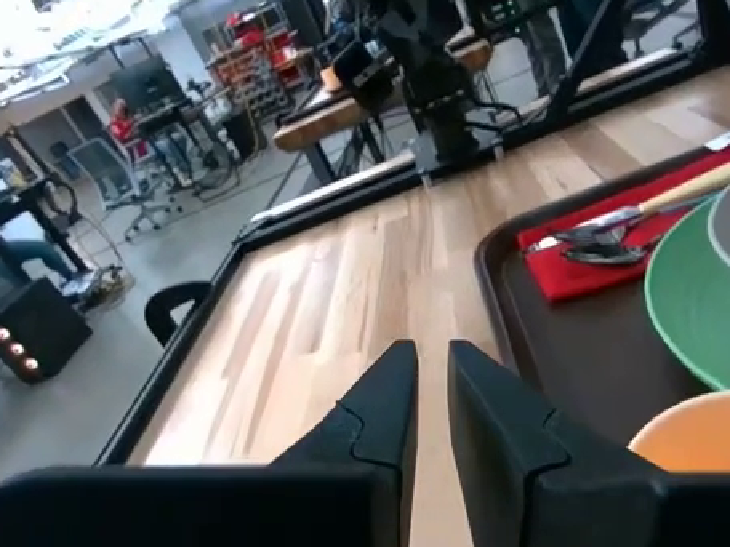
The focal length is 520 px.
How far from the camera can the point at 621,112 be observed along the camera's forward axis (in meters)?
0.67

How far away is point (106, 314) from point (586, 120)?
151.72 inches

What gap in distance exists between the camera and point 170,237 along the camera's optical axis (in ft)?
14.81

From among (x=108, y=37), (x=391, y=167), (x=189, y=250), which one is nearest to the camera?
(x=391, y=167)

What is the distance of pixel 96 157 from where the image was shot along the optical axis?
496.5 centimetres

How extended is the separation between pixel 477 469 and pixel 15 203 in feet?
14.86

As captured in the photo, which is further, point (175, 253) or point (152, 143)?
point (152, 143)

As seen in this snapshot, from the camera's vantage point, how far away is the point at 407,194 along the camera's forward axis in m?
0.76

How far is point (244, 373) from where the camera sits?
528mm

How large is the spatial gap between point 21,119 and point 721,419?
18.090ft

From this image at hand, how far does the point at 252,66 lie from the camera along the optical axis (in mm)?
5098

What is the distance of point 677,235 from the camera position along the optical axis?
13.30 inches

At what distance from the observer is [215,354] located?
59.4 centimetres

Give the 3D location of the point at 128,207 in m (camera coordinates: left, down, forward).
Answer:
(2.365, -0.667, 5.319)

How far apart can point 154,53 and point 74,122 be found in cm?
96.8

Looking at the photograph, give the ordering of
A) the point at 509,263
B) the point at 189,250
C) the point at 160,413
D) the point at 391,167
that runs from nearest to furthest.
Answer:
the point at 509,263
the point at 160,413
the point at 391,167
the point at 189,250

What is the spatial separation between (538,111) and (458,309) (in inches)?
15.77

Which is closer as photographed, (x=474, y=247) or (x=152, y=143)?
(x=474, y=247)

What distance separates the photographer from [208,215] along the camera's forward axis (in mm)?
4574

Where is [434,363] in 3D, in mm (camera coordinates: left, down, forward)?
(-55, 71, 407)

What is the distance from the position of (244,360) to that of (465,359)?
1.586 ft

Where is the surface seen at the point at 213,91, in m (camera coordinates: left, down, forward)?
(1.460, -1.762, 5.103)

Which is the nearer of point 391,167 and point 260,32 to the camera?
point 391,167
